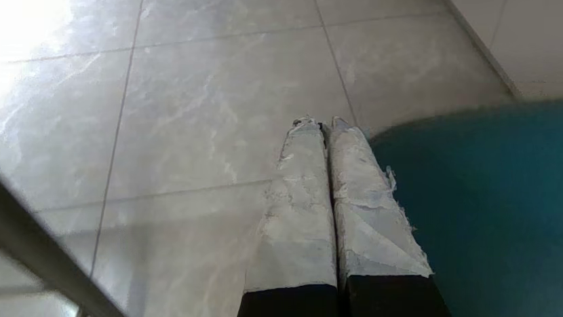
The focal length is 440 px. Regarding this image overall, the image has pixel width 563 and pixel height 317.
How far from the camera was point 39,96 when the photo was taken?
1209 mm

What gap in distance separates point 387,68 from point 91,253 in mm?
901

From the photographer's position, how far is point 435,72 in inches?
49.05

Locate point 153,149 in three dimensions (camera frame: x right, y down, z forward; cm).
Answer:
(-31.1, -2.1, 107.5)

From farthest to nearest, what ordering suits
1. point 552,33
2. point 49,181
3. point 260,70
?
point 260,70 > point 49,181 > point 552,33

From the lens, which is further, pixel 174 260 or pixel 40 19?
pixel 40 19

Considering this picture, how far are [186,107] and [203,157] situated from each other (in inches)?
7.05

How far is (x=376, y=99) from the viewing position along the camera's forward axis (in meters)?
1.182

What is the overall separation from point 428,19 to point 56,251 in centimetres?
127.8

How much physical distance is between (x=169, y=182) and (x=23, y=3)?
0.981 meters

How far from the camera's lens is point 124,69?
1.275m

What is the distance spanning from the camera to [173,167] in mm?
1039

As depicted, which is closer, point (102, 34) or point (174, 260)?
point (174, 260)

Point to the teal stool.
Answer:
(560, 215)

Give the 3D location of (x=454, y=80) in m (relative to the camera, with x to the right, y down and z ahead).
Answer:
(0.480, -0.216, 1.222)

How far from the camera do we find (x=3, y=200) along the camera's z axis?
43.3cm

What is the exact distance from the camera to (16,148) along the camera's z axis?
1087 mm

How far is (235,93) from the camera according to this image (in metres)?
1.197
